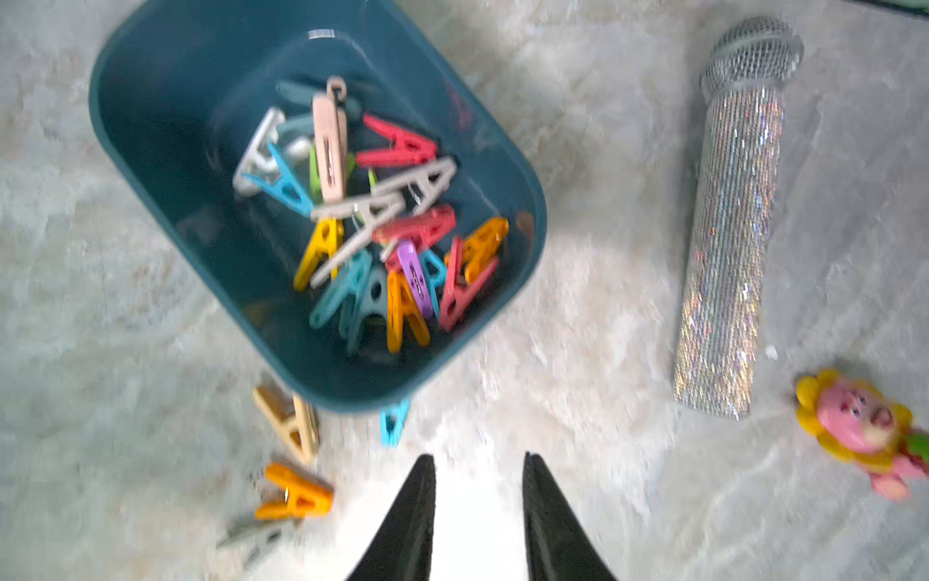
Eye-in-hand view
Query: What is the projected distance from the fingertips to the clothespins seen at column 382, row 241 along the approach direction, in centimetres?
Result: 13.3cm
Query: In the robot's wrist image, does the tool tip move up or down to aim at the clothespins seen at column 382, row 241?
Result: Up
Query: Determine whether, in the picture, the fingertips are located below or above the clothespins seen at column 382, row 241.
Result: Below
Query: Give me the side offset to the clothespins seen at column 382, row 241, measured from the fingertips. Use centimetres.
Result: 5.6cm to the left
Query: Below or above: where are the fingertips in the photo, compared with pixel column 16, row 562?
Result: Above
